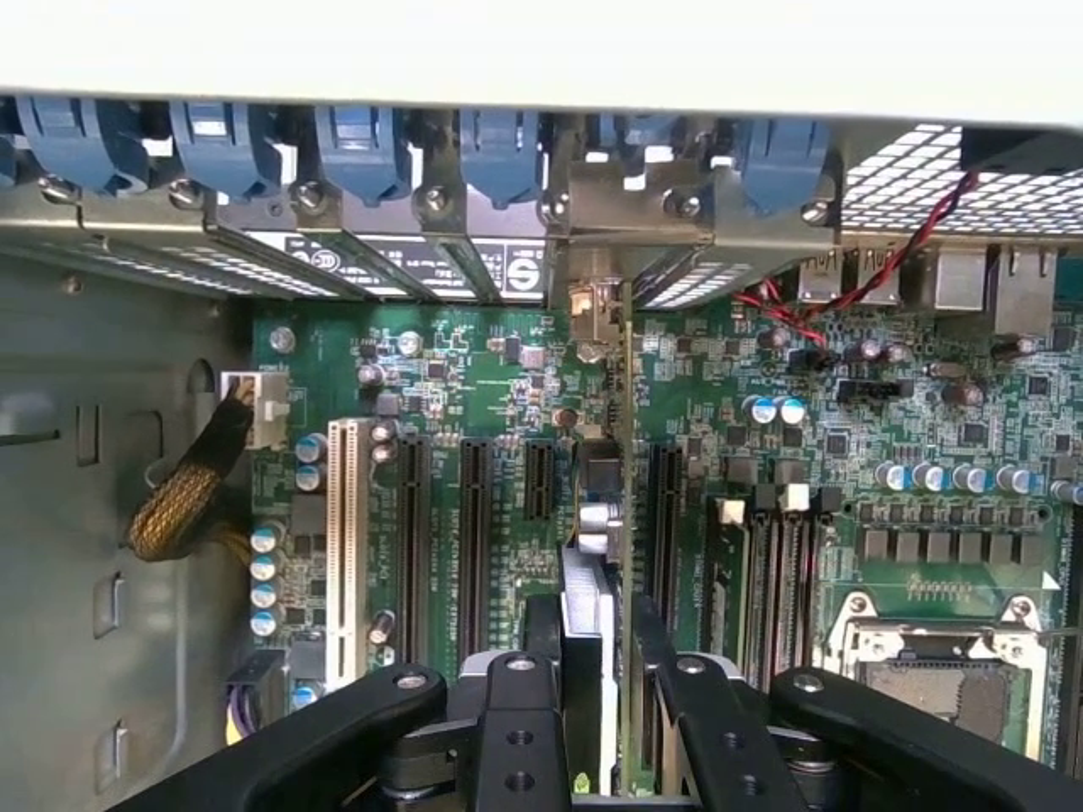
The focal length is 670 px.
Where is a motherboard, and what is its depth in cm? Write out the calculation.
Pixel: (806, 523)
Edges: (256, 516), (1070, 536)
Size in the image = sqrt((1070 - 256)^2 + (536 - 516)^2) = 814 px
Real size ≈ 27.2 cm
Depth = focal length * real size / size in the image = 670 * 27.2 / 814 = 22.4 cm
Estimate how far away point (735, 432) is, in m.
0.218
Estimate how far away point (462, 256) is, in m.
0.133
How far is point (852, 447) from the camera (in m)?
0.219
